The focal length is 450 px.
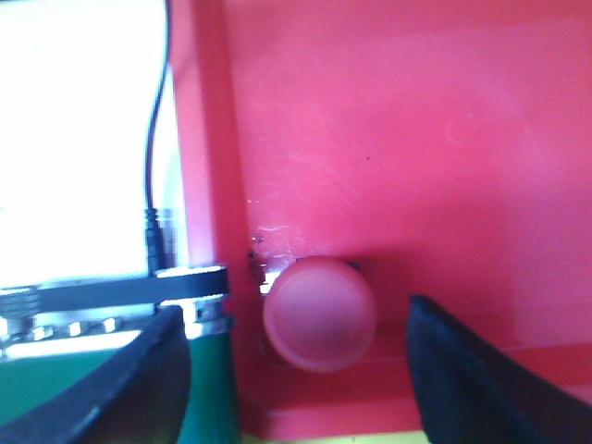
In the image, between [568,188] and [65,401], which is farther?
[568,188]

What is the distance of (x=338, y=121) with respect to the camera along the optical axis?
237 millimetres

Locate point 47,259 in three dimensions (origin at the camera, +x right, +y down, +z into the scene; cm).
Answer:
(-13.0, 2.6, 24.4)

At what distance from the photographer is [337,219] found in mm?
232

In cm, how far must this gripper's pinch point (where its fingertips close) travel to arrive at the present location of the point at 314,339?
3.8

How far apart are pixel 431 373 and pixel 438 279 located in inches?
5.27

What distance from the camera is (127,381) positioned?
0.079 m

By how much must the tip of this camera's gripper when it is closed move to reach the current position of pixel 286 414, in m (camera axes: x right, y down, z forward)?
(-0.006, 0.055, 0.080)

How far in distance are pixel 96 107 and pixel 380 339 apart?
0.193 m

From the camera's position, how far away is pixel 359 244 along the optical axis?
23.0 cm

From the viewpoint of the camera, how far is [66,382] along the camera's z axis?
16.5 centimetres

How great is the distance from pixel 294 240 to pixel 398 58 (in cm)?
10.8

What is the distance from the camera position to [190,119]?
21.2 cm

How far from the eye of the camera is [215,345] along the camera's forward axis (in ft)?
0.548

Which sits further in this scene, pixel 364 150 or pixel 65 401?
pixel 364 150

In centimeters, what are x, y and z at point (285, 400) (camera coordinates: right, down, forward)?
(-0.3, 8.2, 20.0)

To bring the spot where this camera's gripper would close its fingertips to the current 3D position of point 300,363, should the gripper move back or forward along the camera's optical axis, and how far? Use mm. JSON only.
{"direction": "forward", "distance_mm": 37}

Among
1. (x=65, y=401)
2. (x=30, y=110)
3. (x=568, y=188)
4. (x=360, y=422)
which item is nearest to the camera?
(x=65, y=401)

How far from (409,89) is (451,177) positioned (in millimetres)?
50

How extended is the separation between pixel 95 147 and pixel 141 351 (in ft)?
0.614

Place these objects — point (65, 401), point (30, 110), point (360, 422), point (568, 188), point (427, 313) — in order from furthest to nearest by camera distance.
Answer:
point (30, 110), point (568, 188), point (360, 422), point (427, 313), point (65, 401)

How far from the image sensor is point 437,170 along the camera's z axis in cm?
23.1

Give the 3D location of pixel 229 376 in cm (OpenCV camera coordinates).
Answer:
(-2.3, 6.1, 17.0)

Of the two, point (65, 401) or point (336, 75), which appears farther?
point (336, 75)

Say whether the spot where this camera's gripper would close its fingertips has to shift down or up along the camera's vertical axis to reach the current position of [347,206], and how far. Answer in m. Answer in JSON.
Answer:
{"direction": "up", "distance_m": 0.034}

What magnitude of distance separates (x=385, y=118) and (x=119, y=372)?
0.619 feet

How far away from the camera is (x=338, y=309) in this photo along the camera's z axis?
15.3 cm
